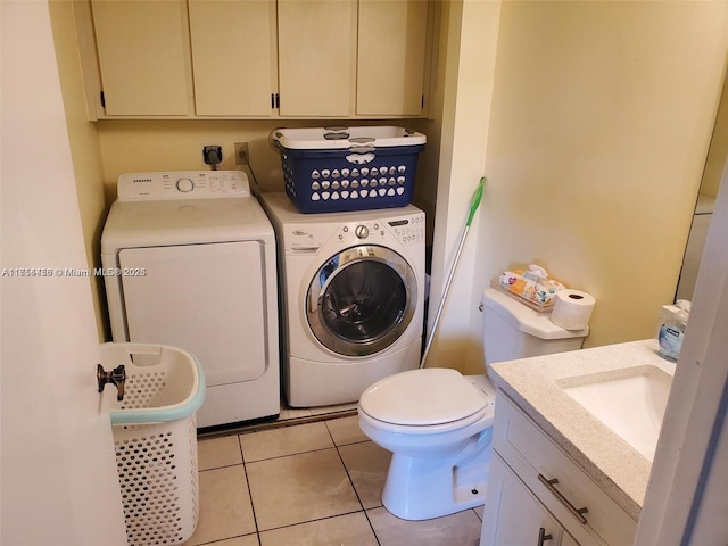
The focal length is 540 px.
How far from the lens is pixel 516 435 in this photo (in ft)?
4.06

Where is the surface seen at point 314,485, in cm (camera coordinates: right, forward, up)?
(-19, 205, -80)

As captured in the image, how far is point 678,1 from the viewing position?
1.38 m

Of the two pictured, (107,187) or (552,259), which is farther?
(107,187)

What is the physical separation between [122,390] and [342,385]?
1.48 meters

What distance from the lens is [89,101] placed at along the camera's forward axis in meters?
2.18

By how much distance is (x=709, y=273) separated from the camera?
478 mm

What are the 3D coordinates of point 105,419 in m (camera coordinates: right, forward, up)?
(-0.54, 1.14, -0.31)

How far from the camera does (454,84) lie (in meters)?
2.15

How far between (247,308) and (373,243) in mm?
585

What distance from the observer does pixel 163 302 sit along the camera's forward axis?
2062 millimetres

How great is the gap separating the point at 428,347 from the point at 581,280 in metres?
0.92

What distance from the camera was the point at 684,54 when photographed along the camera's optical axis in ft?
4.51

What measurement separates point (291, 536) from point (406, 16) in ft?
7.17

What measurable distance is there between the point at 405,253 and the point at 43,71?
1702 millimetres

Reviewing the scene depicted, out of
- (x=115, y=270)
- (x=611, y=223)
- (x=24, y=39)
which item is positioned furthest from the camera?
(x=115, y=270)

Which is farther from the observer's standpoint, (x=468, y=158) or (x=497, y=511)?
(x=468, y=158)

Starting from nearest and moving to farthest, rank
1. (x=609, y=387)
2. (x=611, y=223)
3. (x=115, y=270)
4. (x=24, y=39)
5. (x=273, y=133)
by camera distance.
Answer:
(x=24, y=39) → (x=609, y=387) → (x=611, y=223) → (x=115, y=270) → (x=273, y=133)

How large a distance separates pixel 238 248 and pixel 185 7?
3.33 feet

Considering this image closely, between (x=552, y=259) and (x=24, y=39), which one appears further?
(x=552, y=259)

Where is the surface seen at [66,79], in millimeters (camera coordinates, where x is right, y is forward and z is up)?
(-989, 1802, 645)

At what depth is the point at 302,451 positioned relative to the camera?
2232mm

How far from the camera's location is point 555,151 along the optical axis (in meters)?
1.87
